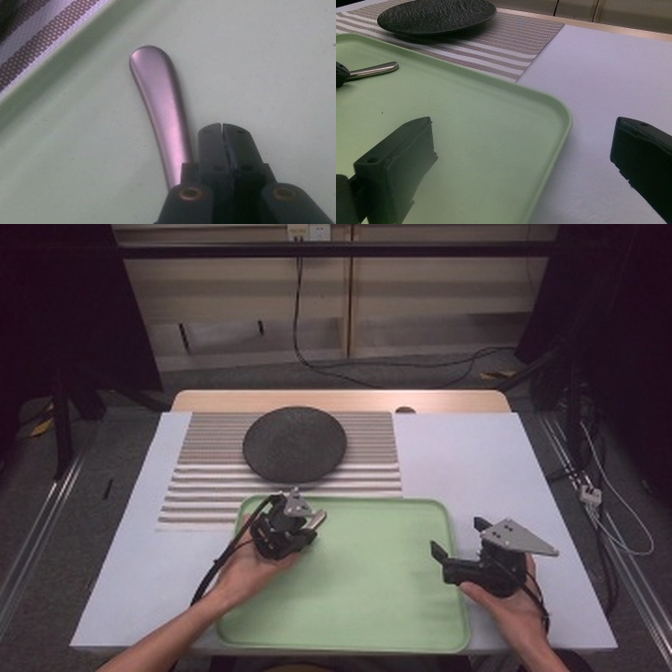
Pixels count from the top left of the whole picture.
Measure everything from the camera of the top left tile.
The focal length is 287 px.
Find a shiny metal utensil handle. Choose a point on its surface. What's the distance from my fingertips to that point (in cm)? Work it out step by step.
Where the fingertips would meet: pixel (218, 149), depth ≈ 11.4 cm
Shiny metal utensil handle: pixel (161, 104), depth ≈ 12.2 cm
Ahead = object depth − fingertip depth = 12.2 − 11.4 = 0.8 cm
Right of the fingertips ≈ -2.3 cm
Down from the fingertips ≈ -1.8 cm
Straight-line distance = √(ahead² + right² + down²) = √(0.8² + (-2.3)² + (-1.8)²) = 3.0 cm
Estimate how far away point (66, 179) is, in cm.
11.5
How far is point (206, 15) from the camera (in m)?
0.141
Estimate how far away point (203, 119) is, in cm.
12.2
